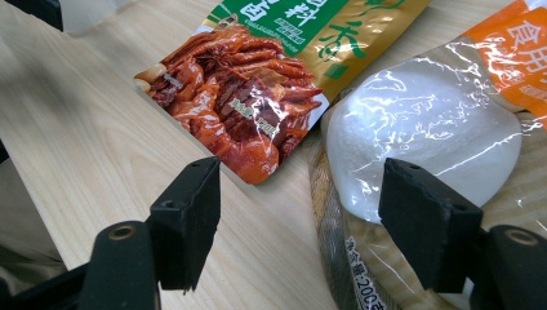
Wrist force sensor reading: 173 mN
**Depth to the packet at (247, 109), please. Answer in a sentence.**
Judging by eye, the packet at (247, 109) is 0.193 m from the camera.

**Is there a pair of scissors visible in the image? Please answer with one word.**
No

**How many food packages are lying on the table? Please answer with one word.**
Two

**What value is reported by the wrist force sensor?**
The wrist force sensor reports 173 mN.

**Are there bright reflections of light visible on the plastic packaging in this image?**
Yes, bright reflections are visible on the shiny plastic packaging.

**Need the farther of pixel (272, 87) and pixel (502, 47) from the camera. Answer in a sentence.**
Comparing pixel (502, 47) and pixel (272, 87), the more distant object is pixel (272, 87).

